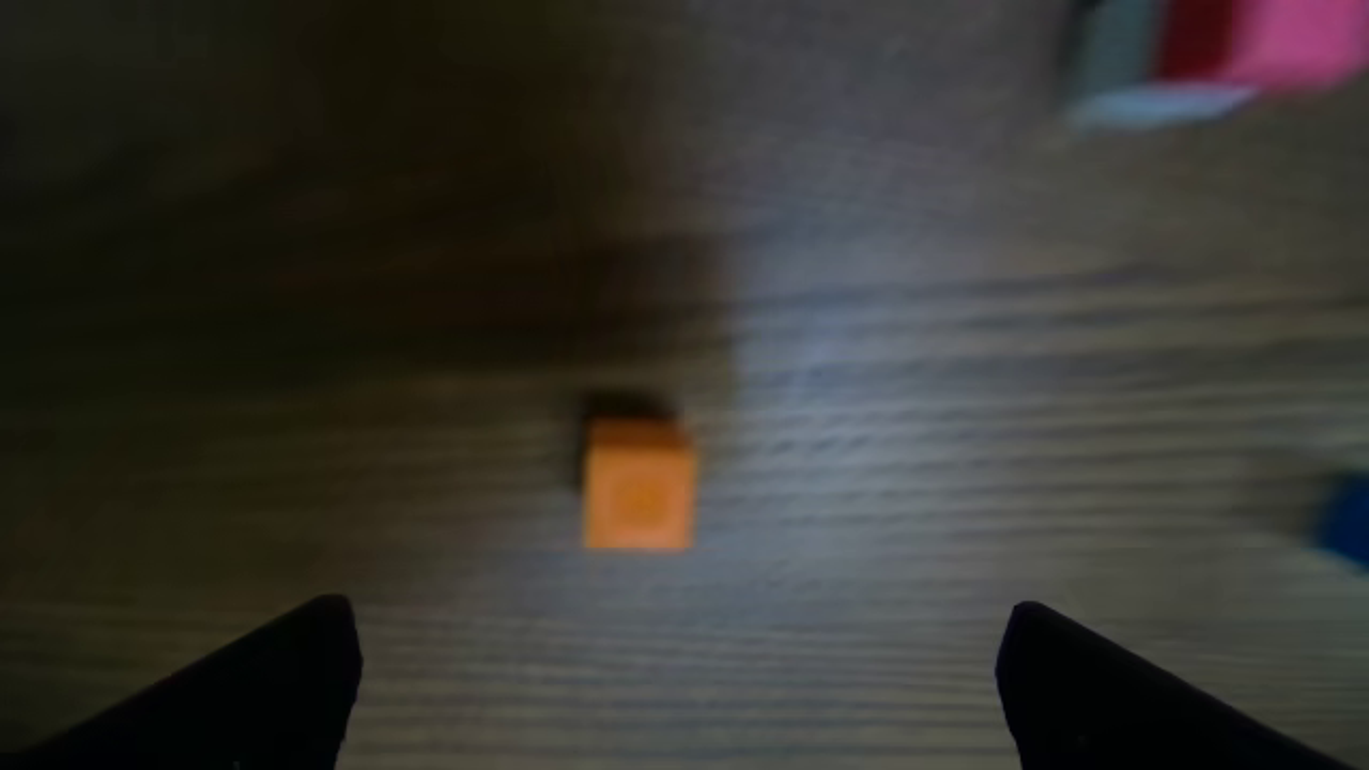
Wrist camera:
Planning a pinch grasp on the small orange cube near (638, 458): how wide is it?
0.03 m
